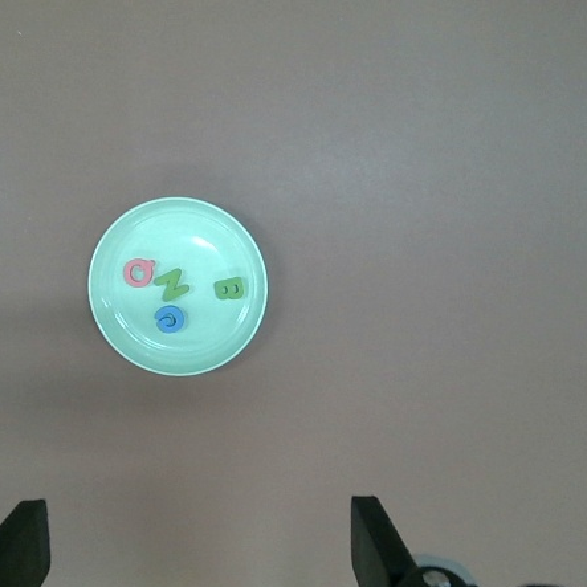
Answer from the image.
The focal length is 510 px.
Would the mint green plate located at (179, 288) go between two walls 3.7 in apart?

No.

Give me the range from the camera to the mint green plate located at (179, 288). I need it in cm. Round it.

About 59 cm.

